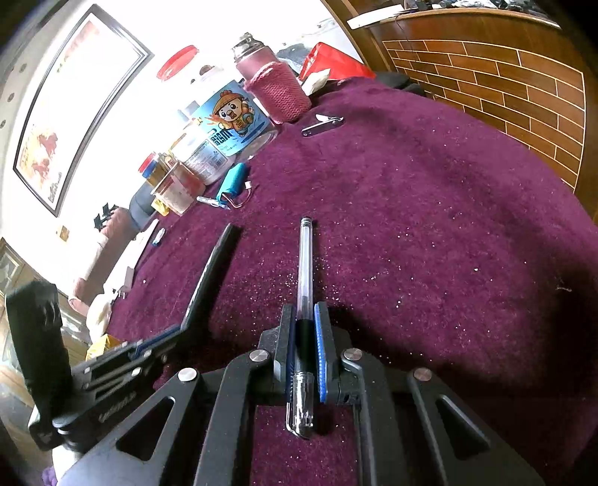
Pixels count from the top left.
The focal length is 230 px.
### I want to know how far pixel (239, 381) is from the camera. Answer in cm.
~6.4 centimeters

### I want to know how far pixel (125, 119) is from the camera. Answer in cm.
~112.0 centimeters

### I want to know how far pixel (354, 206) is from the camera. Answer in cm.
~15.9 centimeters

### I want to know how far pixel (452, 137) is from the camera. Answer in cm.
~12.6 centimeters

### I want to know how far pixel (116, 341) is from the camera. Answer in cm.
~24.5 centimeters

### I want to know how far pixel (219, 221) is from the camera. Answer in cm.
~27.7 centimeters

